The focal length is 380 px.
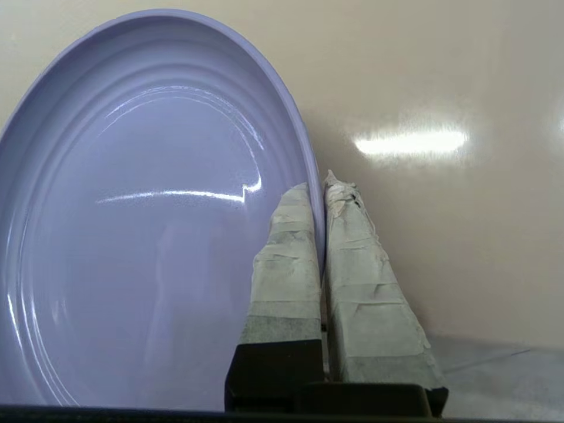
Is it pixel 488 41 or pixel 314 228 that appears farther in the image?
pixel 488 41

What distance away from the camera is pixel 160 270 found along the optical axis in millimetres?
168

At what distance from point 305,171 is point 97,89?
0.404 feet

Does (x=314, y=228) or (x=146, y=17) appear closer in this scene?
(x=314, y=228)

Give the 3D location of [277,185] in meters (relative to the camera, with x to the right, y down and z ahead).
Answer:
(-0.002, -0.010, 0.146)

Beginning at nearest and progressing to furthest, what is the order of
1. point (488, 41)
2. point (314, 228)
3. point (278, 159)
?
1. point (314, 228)
2. point (278, 159)
3. point (488, 41)

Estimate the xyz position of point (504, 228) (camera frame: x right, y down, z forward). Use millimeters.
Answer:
(99, 8, 165)

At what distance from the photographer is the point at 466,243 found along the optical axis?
171mm

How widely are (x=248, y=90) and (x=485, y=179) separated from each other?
11.3 centimetres

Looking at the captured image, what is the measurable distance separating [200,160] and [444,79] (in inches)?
4.81

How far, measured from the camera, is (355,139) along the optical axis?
0.649 feet

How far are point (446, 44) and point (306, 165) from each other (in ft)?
0.38

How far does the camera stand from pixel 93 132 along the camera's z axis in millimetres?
192

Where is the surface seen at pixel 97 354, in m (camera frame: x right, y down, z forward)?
(-0.084, 0.065, 0.173)

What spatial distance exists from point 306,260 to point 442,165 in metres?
0.11

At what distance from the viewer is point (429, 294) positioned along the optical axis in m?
0.18

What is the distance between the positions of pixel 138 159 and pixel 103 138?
2.6 centimetres

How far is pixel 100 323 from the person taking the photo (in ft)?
0.58

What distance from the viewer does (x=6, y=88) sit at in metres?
0.34

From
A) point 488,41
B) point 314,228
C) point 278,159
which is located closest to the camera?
point 314,228

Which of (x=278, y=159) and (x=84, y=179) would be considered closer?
(x=278, y=159)

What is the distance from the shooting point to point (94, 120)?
192 mm

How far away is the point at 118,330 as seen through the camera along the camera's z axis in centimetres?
17.2
